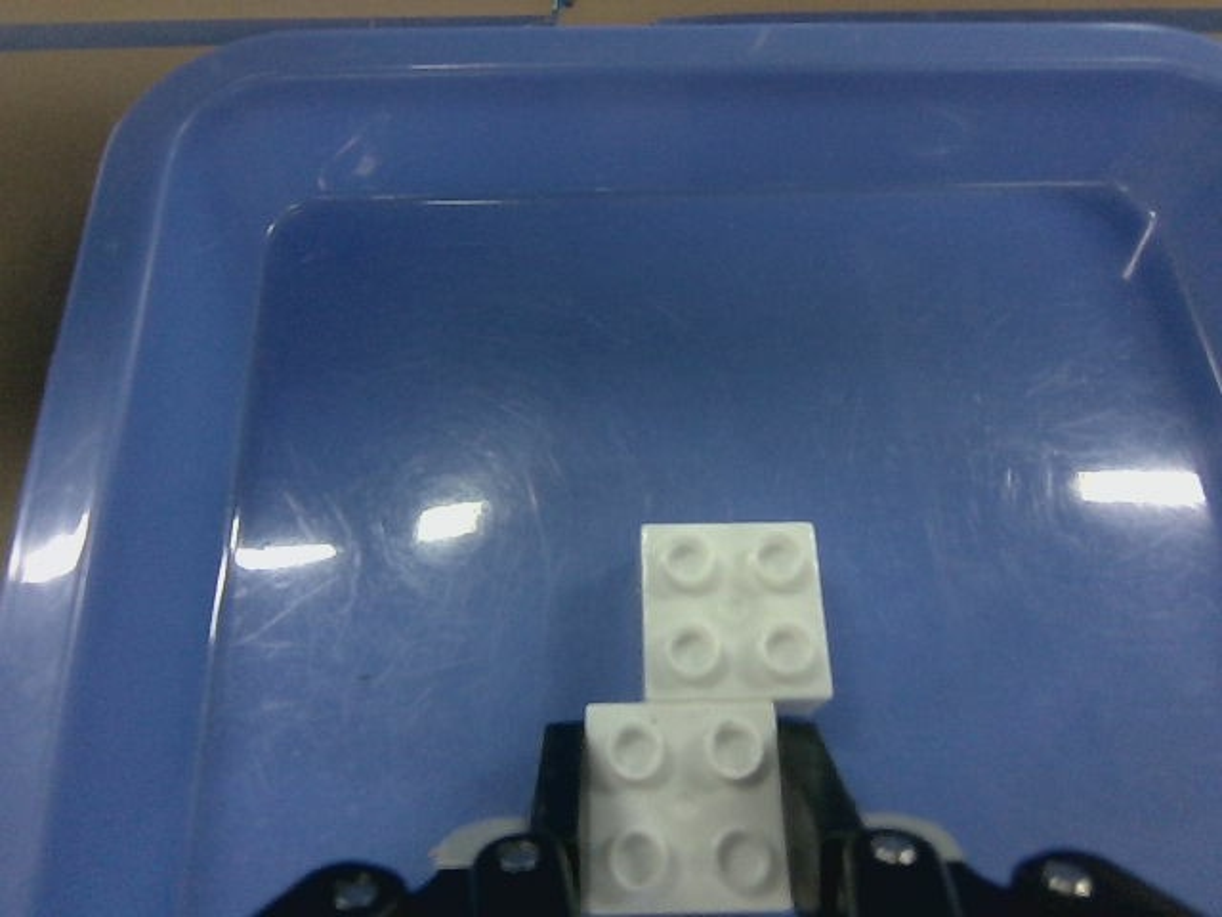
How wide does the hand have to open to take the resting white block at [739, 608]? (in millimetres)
That'd be about 32 mm.
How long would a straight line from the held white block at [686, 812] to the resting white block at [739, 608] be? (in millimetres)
Roughly 36 mm.
